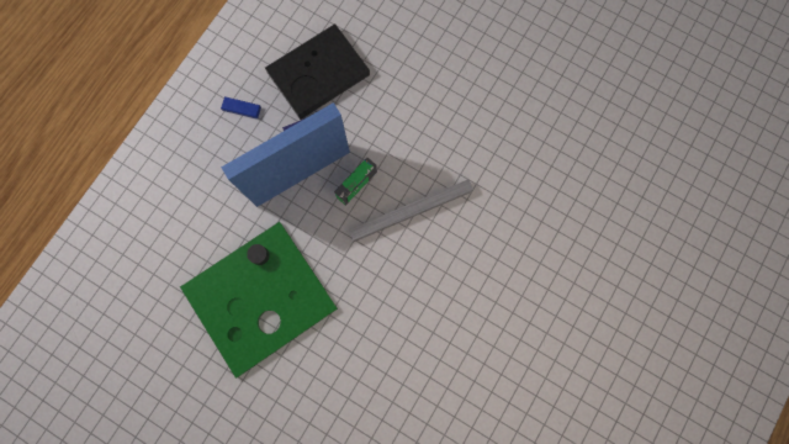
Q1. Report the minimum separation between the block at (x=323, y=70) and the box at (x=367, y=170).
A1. About 13 cm.

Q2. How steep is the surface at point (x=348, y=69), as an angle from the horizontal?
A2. About 0 degrees.

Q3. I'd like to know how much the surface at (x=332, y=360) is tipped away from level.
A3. About 0 degrees.

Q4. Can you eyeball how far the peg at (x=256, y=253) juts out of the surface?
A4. About 2 cm.

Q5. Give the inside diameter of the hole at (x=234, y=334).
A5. About 2 cm.

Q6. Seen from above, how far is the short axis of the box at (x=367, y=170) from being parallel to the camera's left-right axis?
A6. About 41 degrees.

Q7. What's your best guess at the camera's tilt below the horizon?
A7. About 78 degrees.

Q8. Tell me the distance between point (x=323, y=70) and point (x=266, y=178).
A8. About 22 cm.

